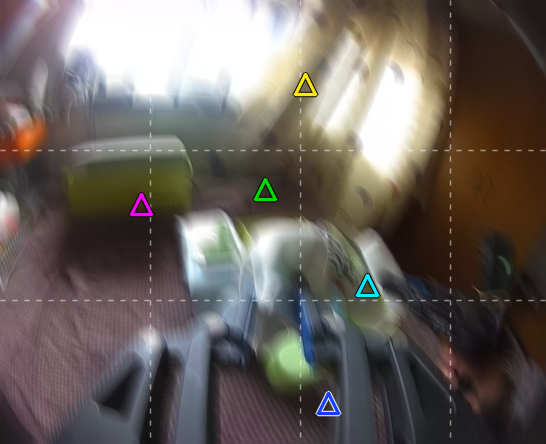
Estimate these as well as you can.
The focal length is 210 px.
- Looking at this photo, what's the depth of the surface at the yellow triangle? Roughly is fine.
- Close to 48 cm.
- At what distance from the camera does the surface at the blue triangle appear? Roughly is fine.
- Its depth is about 18 cm.
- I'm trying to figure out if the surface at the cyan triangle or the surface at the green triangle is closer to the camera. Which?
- The surface at the cyan triangle is in front.
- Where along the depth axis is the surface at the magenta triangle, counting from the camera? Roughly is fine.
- Depth: 36 cm.
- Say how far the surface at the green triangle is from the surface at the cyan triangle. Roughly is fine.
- Around 33 cm.
